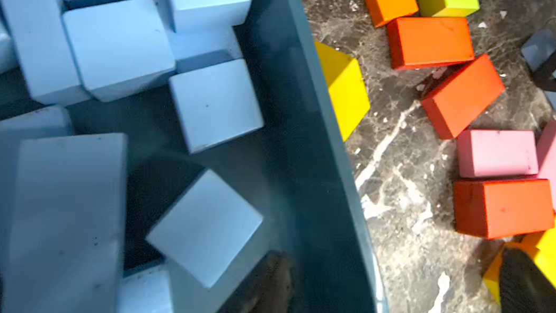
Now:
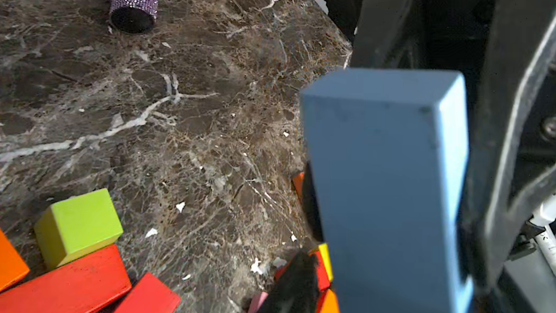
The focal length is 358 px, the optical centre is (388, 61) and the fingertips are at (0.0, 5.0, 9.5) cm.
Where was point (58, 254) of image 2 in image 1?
[436, 6]
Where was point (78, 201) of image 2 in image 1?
out of view
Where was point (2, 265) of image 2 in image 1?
out of view
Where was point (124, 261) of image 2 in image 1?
[469, 36]
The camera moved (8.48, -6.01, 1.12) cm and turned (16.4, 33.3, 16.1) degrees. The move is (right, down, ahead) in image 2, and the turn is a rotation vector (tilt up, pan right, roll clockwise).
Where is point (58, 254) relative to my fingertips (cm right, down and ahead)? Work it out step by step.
Same point in image 1: (436, 6)
Lens distortion: small
With the camera's turn undone = (436, 6) rotated by (-16.4, -33.3, -16.1) degrees = (214, 131)
Parallax in x = 214 - 58 = 156 px
Pixels from centre = 214 - 388 = -174 px
Depth = (focal length · move right - pixels from centre · move ahead) / parallax = (358 · 8.48 - (-174) · 1.12) / 156 = (3035.84 - (-194.88)) / 156 = 3230.72 / 156 = 20.7 cm
Right of the camera ≈ -19.2 cm
Down from the camera ≈ 10.5 cm
From the fingertips = (right, down, depth) - fingertips = (-19.2, 10.5, 20.7) - (0.0, 5.0, 9.5) = (-19.2, 5.5, 11.2) cm
Between the fingers? no
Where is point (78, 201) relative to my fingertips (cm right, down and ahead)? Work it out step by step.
Same point in image 1: out of view, so can't triangulate
Depth by eye ≈ 21.8 cm
Right of the camera ≈ -18.9 cm
Down from the camera ≈ 8.0 cm
From the fingertips = (right, down, depth) - fingertips = (-18.9, 8.0, 21.8) - (0.0, 5.0, 9.5) = (-18.9, 3.0, 12.3) cm
Between the fingers? no
